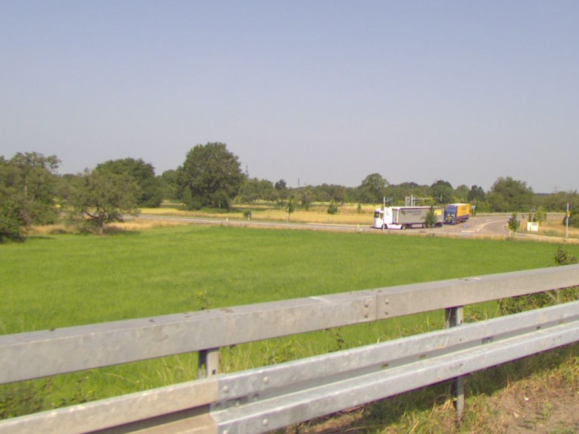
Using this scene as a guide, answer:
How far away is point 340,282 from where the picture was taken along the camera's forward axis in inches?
1896

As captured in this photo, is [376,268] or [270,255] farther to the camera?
[270,255]

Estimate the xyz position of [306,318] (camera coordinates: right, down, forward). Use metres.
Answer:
(0.99, 5.29, 34.92)

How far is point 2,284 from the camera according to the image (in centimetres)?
4477

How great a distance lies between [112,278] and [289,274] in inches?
541

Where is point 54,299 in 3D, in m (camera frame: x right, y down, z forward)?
(-13.77, 4.65, 38.69)

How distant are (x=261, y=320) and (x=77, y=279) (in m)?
19.7

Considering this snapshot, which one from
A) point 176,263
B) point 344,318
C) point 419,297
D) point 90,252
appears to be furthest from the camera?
point 90,252

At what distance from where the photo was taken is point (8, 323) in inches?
1234

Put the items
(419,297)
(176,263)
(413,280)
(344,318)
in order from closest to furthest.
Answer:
(344,318) < (419,297) < (413,280) < (176,263)

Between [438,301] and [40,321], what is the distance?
23.6 metres

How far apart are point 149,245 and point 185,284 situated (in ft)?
99.4

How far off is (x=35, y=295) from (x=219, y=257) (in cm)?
2710

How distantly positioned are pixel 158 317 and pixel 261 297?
8409 mm

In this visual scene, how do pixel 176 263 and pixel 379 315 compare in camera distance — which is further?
pixel 176 263

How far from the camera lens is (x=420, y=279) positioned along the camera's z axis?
51857 mm

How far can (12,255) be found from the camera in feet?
199

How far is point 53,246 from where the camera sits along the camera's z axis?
228 ft

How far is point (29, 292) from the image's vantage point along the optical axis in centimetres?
4133

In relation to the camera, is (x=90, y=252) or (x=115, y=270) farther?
(x=90, y=252)

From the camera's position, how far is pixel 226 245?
77623 millimetres

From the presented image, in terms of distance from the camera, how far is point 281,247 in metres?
77.4

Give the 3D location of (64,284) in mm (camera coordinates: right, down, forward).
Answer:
(-15276, 4408, 44866)
